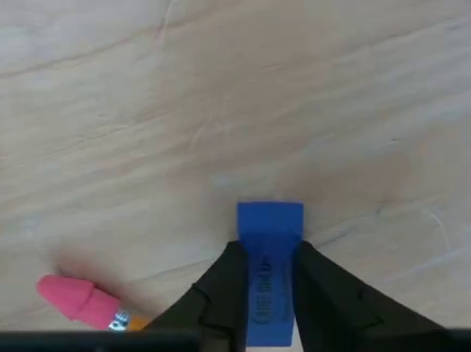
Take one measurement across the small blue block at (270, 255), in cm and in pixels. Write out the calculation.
True span ~ 4.5 cm
Opposite edges: (270, 202), (270, 346)
Span in the image = 346 - 202 = 144 px
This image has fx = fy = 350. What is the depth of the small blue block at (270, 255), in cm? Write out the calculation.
Distance from the camera = focal length * true span / span in the image = 350 * 4.5 / 144 = 10.9 cm
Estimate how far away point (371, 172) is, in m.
0.100
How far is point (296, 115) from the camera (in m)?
0.093
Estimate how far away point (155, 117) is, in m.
0.091
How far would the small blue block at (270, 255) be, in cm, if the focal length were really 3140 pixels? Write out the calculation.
Distance from the camera = focal length * true span / span in the image = 3140 * 4.5 / 144 = 98.1 cm
